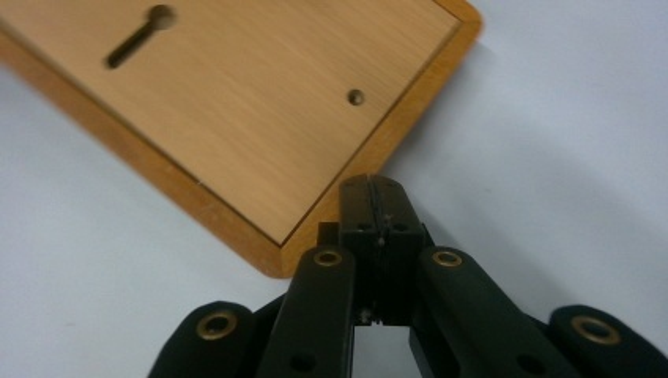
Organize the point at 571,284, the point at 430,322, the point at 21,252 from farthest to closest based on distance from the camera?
the point at 21,252
the point at 571,284
the point at 430,322

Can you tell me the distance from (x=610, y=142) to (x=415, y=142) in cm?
6.8

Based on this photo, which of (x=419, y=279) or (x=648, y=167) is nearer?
(x=419, y=279)

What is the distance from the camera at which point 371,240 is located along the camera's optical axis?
0.073 metres

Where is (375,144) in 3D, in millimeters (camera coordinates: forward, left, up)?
(114, -14, 15)

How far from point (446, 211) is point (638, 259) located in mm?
59

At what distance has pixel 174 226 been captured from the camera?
128mm

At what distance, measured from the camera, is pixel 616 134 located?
122 millimetres

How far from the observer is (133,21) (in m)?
0.125

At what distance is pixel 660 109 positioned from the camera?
0.124m

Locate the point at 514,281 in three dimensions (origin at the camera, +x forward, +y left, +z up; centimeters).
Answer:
(10.8, -5.7, -2.9)

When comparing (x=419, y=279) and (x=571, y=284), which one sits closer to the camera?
(x=419, y=279)

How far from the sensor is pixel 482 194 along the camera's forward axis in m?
0.119

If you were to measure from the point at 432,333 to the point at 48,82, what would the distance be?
0.146 meters

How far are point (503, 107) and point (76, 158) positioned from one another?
17.6cm

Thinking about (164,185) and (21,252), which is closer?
(164,185)

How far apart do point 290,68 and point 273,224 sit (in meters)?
0.059

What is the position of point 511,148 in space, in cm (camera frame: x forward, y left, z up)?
(12.5, -6.5, 1.5)

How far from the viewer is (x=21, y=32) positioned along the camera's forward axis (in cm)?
12.3

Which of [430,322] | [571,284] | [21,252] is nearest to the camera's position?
[430,322]

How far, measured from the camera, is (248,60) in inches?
4.82

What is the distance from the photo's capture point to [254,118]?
0.117 m

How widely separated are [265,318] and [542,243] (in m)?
0.095
